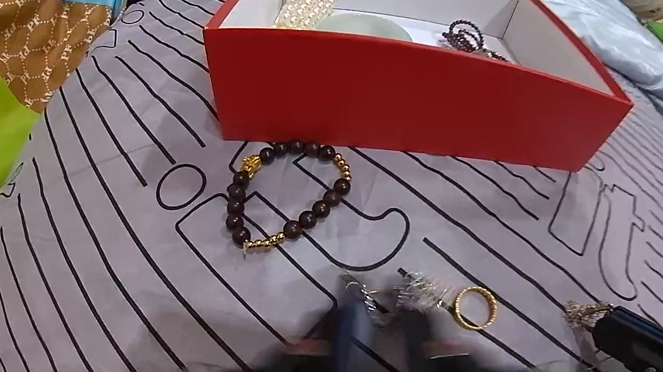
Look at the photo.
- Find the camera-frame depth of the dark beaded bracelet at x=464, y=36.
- The camera is separated from the dark beaded bracelet at x=464, y=36 by 9.8 in.
